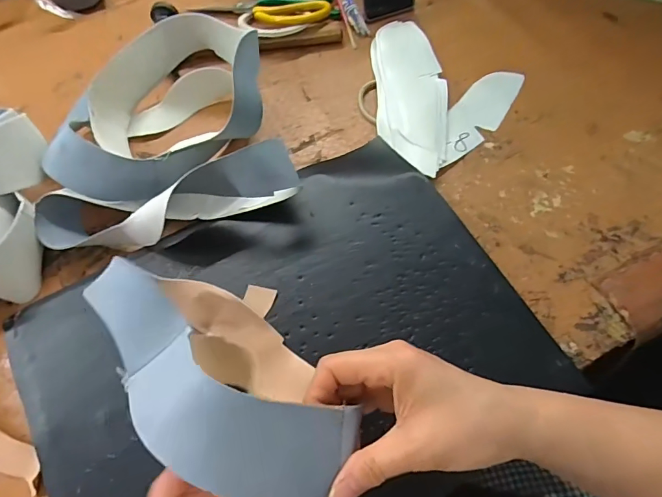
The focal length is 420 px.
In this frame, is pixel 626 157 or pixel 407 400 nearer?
pixel 407 400

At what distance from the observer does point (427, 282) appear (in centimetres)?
38.8

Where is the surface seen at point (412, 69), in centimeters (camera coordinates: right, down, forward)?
(9.6, -21.2, 49.9)

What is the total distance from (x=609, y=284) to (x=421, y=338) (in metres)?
0.192

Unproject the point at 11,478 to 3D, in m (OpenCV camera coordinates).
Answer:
(-0.259, 0.186, 0.341)

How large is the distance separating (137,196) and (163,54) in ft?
0.608

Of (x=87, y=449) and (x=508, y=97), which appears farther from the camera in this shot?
(x=508, y=97)

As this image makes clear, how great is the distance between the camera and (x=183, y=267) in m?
0.394

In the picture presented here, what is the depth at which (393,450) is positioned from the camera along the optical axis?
23.7 centimetres

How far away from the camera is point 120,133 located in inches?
18.40

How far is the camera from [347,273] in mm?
395

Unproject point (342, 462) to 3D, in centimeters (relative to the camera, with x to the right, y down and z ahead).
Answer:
(0.6, 12.3, 24.2)

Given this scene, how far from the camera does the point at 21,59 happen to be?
1.765 ft

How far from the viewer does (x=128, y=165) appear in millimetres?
382

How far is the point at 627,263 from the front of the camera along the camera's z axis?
414 mm

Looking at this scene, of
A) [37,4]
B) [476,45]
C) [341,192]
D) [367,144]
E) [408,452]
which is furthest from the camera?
[37,4]

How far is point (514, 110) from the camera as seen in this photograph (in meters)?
0.497

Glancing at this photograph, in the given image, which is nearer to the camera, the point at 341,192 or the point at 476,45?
the point at 341,192

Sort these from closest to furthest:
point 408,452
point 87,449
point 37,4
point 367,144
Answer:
point 408,452
point 87,449
point 367,144
point 37,4

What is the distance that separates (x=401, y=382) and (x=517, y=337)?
175 mm

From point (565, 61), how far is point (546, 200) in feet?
0.625

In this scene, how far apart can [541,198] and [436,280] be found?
0.525 ft

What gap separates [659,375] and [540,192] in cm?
97.8
